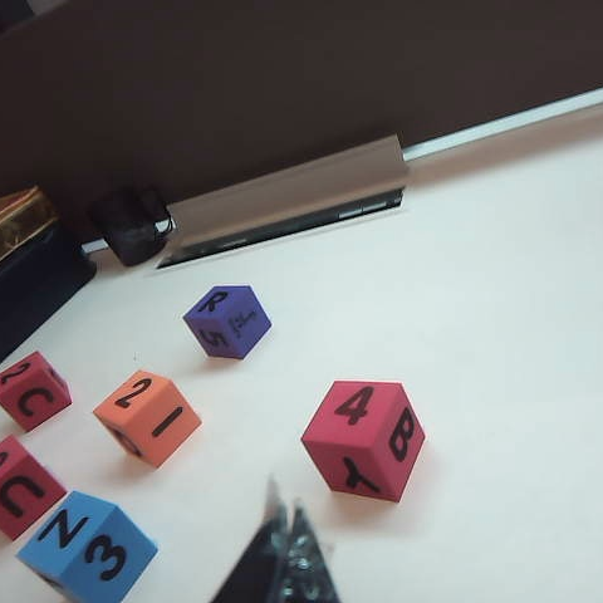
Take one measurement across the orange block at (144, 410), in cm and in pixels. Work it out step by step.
Actual size ~ 6.8 cm
Edges: (122, 385), (176, 447)
Apparent size = sqrt((176 - 122)**2 + (447 - 385)**2) = 82 px
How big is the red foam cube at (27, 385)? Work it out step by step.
Actual size ~ 6.3 cm
Edges: (14, 366), (48, 417)
Apparent size = sqrt((48 - 14)**2 + (417 - 366)**2) = 61 px
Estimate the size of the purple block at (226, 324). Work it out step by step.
Actual size ~ 6.9 cm
Edges: (203, 346), (255, 297)
Apparent size = sqrt((255 - 203)**2 + (346 - 297)**2) = 71 px
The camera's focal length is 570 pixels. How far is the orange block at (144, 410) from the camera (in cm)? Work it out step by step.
Distance from the camera = focal length * actual size / apparent size = 570 * 6.8 / 82 = 47.3 cm
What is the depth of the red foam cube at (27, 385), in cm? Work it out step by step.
Distance from the camera = focal length * actual size / apparent size = 570 * 6.3 / 61 = 58.9 cm
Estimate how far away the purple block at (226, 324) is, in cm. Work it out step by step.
Distance from the camera = focal length * actual size / apparent size = 570 * 6.9 / 71 = 55.4 cm
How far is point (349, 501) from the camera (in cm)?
35.5
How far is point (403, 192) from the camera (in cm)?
70.5
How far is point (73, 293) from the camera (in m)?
0.862
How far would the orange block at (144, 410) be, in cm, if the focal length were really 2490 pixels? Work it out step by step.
Distance from the camera = focal length * actual size / apparent size = 2490 * 6.8 / 82 = 206.5 cm
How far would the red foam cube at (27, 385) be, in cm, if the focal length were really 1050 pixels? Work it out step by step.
Distance from the camera = focal length * actual size / apparent size = 1050 * 6.3 / 61 = 108.4 cm
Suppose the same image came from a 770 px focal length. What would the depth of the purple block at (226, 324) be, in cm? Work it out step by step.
Distance from the camera = focal length * actual size / apparent size = 770 * 6.9 / 71 = 74.8 cm
